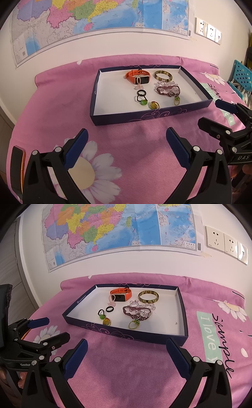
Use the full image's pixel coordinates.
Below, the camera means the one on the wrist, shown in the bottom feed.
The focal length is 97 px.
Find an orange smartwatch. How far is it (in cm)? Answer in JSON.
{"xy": [121, 294], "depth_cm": 26.8}
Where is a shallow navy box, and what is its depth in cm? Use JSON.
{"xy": [88, 325], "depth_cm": 20.0}
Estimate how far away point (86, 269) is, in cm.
43.1
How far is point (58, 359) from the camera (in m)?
0.060
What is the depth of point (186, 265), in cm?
27.1
